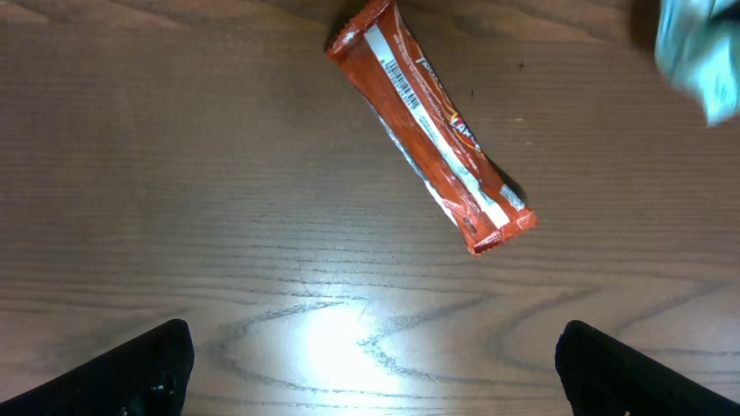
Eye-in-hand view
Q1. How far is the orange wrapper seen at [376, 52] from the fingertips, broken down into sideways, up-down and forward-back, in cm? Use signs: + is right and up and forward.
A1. [0.3, 5.7, 17.7]

